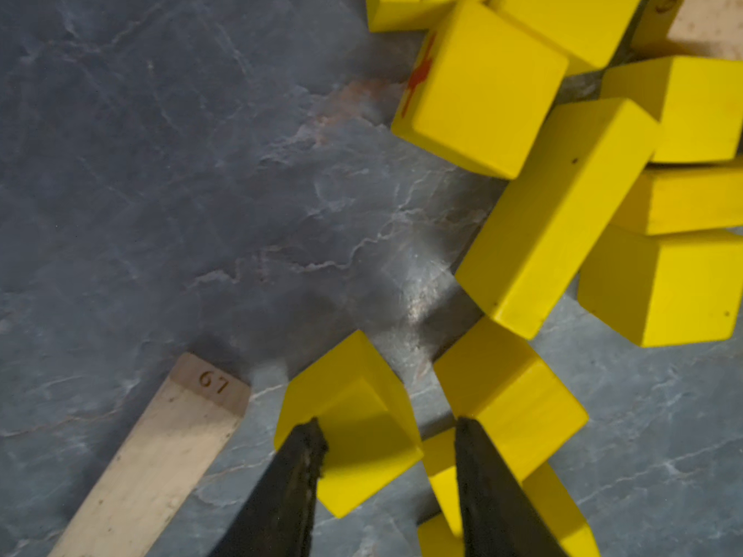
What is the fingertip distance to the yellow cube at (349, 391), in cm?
1.4 centimetres

